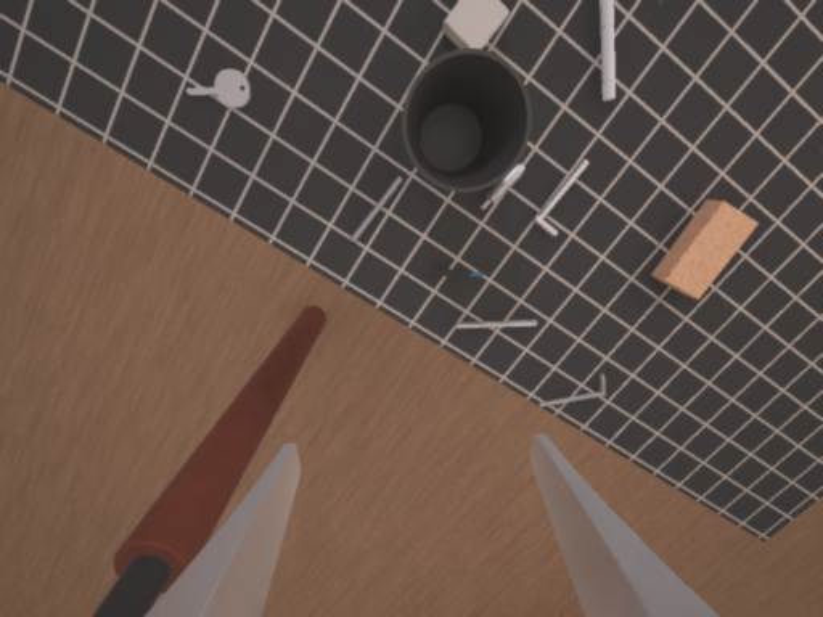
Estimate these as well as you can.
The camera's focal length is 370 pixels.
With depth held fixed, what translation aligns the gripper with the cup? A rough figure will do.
Aligning the claw with the cup in the gripper's own frame takes 0.05 meters right and 0.12 meters up.

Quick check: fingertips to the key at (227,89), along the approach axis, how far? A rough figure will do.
Moving straight along its axis, the tool tip reaches the level of the key at (227,89) after 0.26 meters.

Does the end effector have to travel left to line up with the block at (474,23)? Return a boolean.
False

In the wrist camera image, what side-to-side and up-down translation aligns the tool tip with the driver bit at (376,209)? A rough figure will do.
The alignment correction needed for the driver bit at (376,209) in the gripper's own frame is 0.03 meters left and 0.04 meters up.

